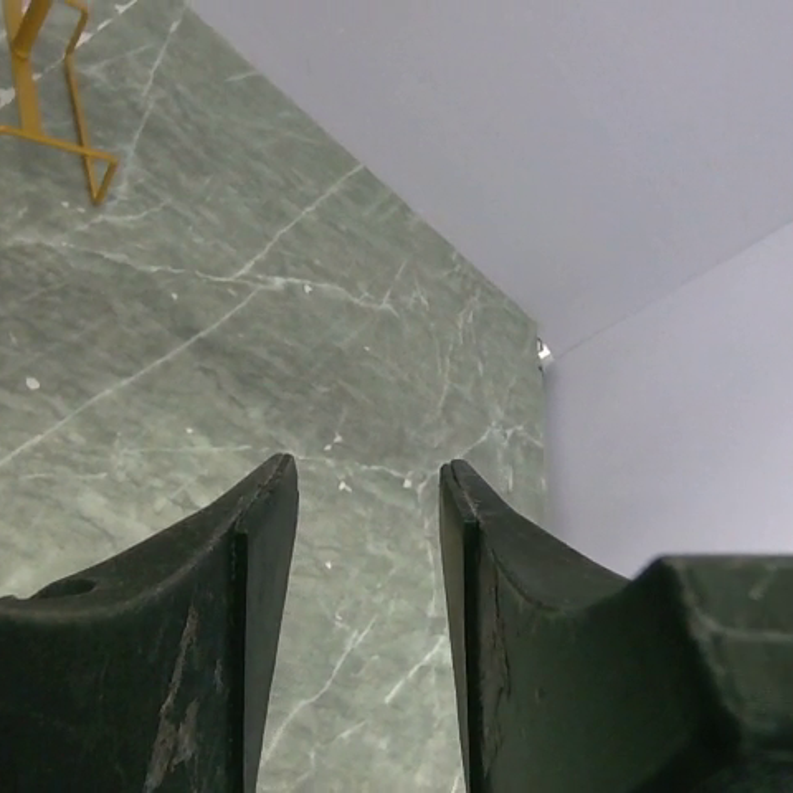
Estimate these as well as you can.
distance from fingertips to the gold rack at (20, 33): 41.9 centimetres.
